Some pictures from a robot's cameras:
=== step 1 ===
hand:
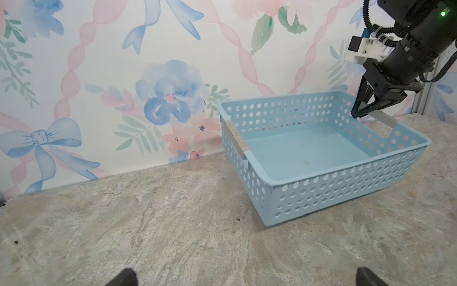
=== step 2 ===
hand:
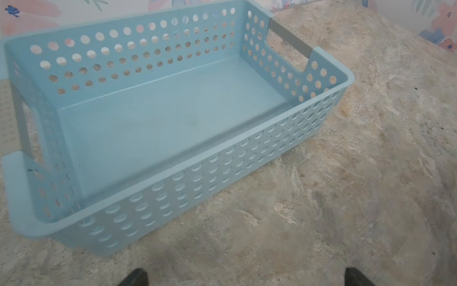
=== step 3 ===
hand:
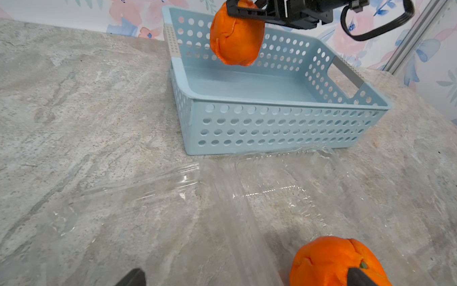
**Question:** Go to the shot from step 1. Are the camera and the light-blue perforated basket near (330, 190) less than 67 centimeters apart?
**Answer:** yes

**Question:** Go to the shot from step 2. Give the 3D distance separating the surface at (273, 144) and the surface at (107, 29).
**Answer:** 22.4 centimeters

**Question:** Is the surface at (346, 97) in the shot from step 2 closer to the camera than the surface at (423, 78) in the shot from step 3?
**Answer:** yes

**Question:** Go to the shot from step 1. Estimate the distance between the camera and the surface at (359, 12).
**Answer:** 58.0 centimeters

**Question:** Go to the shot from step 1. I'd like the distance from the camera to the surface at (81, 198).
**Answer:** 47.4 centimeters

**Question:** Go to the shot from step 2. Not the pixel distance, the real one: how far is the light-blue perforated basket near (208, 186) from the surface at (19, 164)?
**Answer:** 12.9 centimeters

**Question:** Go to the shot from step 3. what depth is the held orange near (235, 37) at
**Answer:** 26.7 centimeters

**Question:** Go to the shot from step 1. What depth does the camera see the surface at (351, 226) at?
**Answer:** 33.9 centimeters

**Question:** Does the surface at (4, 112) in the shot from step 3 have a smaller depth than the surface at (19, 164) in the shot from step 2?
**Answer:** no

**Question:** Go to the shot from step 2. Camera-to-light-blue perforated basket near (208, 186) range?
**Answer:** 21.1 centimeters

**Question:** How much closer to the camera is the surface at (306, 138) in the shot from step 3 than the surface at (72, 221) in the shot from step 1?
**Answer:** 11.8 centimeters

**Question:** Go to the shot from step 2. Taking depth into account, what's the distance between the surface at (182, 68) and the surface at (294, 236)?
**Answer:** 26.9 centimeters

